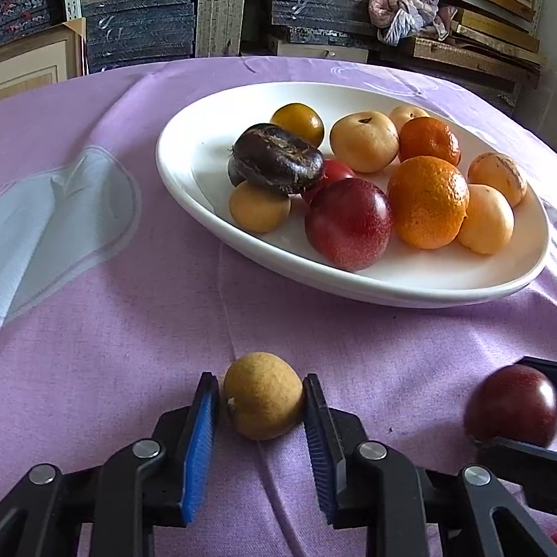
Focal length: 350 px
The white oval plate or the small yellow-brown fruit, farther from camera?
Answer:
the white oval plate
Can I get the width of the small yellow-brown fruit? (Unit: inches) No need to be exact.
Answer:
approximately 1 in
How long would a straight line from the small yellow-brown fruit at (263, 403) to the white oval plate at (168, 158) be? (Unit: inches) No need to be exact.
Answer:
approximately 5 in
